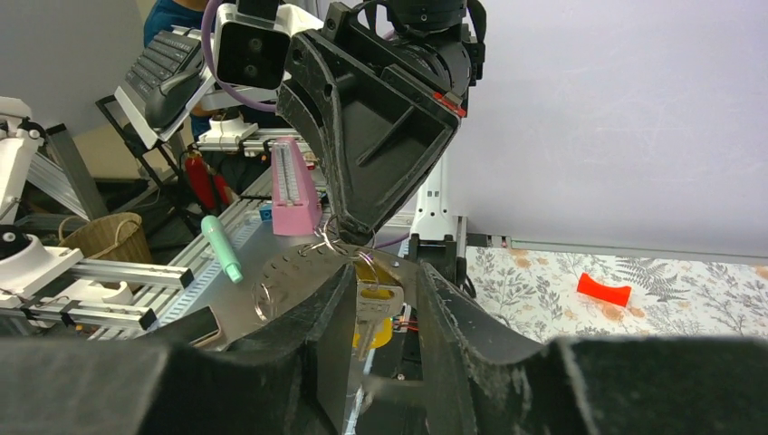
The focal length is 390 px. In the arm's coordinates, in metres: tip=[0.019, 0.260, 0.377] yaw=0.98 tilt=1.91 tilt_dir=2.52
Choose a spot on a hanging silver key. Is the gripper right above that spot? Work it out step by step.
Hanging silver key: pixel (377, 304)
Where the gripper would land: (388, 296)
Offset right in the picture ≈ -0.004 m
Offset up in the picture ≈ -0.001 m
Picture right, in the arm's axes = (cos(yaw), sin(yaw)) = (cos(0.98), sin(0.98)) = (0.557, 0.830)
Picture up, in the arm's axes = (-sin(yaw), cos(yaw)) = (-0.830, 0.557)
Move = offset right · picture right + offset up · picture up = -0.004 · (0.557, 0.830) + (-0.001) · (-0.830, 0.557) = (-0.001, -0.004) m
Target = tip + move = (0.019, 0.260) + (-0.001, -0.004) = (0.018, 0.256) m
Length of the move = √((-0.001)² + (-0.004)²) = 0.004 m
Lined up (within 0.02 m)? 0.004 < 0.02, so yes
